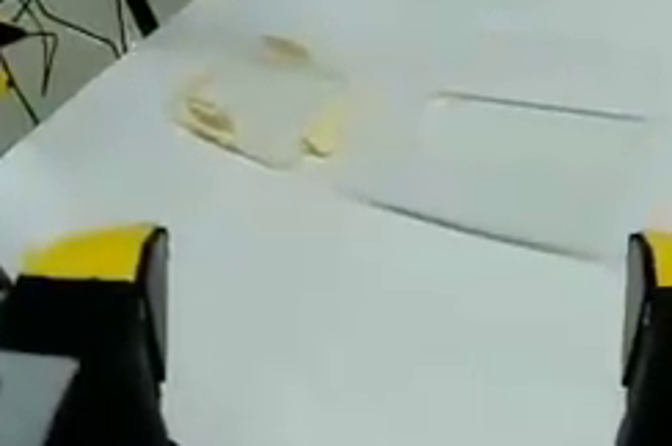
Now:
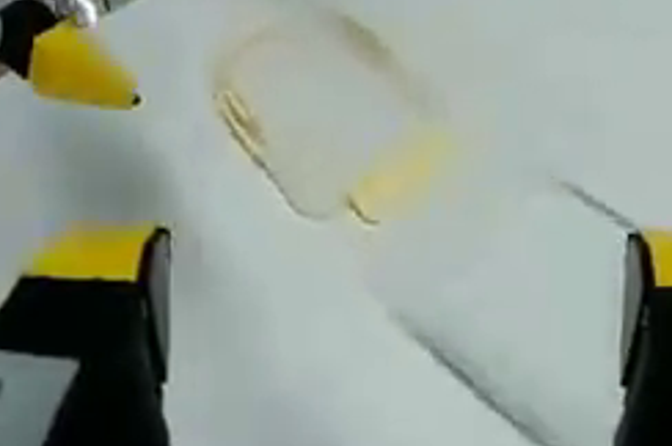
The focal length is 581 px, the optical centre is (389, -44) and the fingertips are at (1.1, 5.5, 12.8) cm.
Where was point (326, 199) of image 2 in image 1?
[289, 152]
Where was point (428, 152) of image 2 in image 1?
[355, 103]
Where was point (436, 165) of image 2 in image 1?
[364, 109]
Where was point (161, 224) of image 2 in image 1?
[157, 223]
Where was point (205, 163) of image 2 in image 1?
[182, 161]
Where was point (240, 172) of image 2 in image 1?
[214, 157]
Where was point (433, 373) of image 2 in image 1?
[416, 227]
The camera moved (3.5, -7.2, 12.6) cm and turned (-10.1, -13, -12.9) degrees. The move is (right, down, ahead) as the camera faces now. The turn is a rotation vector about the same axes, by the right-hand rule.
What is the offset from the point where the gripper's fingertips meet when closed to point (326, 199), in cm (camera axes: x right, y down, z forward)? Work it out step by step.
In image 1: (289, 152)
Lens distortion: significant, but it mostly cancels in the depth
With the camera's turn undone = (289, 152) rotated by (10.1, 13, 12.9) degrees = (395, 30)
Shift in y = 30 - 199 = -169 px
Pixels from centre = 30 - (-44) = 74 px
Depth = (focal length · move down - pixels from centre · move ahead) / shift = (581 · (-7.2) - 74 · 12.6) / (-169) = (-4183.2 - 932.4) / (-169) = -5115.6 / (-169) = 30.3 cm
Right of the camera ≈ -3.5 cm
Down from the camera ≈ 13.5 cm
Offset = (right, down, depth) - fingertips = (-3.5, 13.5, 30.3) - (1.1, 5.5, 12.8) = (-4.6, 8.0, 17.5) cm
Between the fingers? no
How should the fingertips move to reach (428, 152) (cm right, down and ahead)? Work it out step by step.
In image 1: (355, 103)
Lens distortion: small
With the camera's turn undone = (355, 103) rotated by (10.1, 13, 12.9) degrees = (466, 2)
Shift in y = 2 - 152 = -150 px
Pixels from centre = 2 - (-44) = 46 px
Depth = (focal length · move down - pixels from centre · move ahead) / shift = (581 · (-7.2) - 46 · 12.6) / (-150) = (-4183.2 - 579.6) / (-150) = -4762.8 / (-150) = 31.8 cm
Right of the camera ≈ 2.2 cm
Down from the camera ≈ 11.2 cm
Offset = (right, down, depth) - fingertips = (2.2, 11.2, 31.8) - (1.1, 5.5, 12.8) = (1.1, 5.7, 19.0) cm
Between the fingers? no
